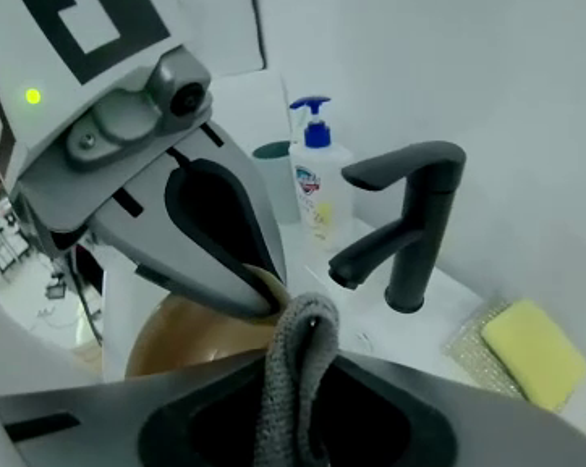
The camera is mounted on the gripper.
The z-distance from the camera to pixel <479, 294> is 10 in.
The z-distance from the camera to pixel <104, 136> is 3 in.
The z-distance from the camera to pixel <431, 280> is 11 in.
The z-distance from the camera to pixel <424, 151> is 6 in.
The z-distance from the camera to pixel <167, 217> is 4 in.
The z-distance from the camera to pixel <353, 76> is 12 in.
